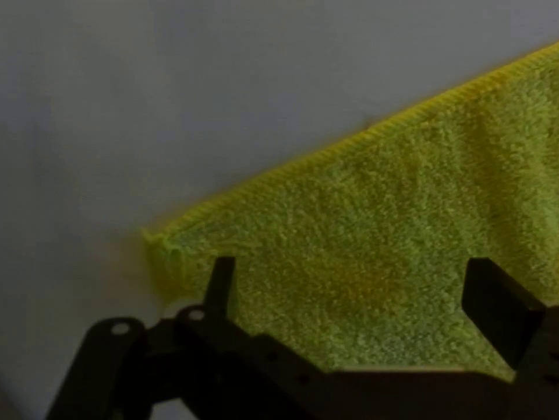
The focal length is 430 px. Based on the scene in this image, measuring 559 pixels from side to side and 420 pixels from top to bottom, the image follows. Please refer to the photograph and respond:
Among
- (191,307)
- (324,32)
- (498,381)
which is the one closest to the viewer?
(498,381)

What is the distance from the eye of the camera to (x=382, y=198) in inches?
6.53

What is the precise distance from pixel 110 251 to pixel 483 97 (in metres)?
0.154

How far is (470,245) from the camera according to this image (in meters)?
0.173

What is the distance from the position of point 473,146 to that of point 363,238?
0.055m

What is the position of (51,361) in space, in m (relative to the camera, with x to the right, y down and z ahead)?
(-0.094, 0.063, 0.175)

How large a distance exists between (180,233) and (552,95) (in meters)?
0.151

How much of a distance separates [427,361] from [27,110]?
0.615 feet

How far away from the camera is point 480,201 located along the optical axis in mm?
169

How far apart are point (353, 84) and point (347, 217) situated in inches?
1.96

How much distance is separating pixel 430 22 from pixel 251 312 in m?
0.129

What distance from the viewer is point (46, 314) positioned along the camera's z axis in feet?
0.555

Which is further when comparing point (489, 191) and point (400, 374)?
point (489, 191)

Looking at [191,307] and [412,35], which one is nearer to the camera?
[191,307]

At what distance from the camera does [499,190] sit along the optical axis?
0.169 metres

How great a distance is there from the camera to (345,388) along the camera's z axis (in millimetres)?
79

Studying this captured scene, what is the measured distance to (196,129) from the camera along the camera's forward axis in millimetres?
159

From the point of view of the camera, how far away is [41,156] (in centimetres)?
15.7

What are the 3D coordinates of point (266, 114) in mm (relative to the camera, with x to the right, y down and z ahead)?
(-5, -36, 160)

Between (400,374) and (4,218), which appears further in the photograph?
(4,218)

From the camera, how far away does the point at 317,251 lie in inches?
6.63

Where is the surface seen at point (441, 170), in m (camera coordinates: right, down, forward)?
(0.062, -0.015, 0.166)

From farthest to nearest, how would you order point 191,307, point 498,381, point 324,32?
point 324,32 > point 191,307 > point 498,381
